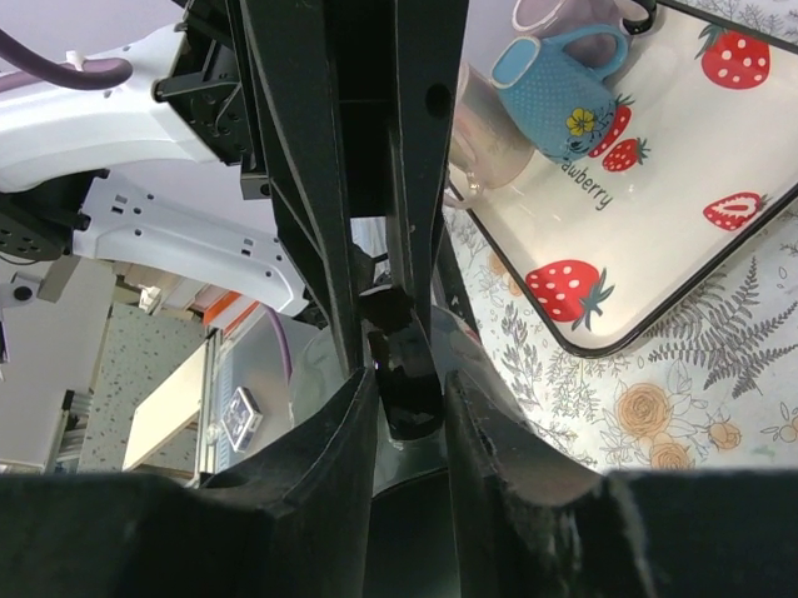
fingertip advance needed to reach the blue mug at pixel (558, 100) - 35.3 centimeters
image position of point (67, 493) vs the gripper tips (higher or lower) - lower
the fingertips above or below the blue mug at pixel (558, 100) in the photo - below
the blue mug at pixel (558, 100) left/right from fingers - 12.5 centimeters right
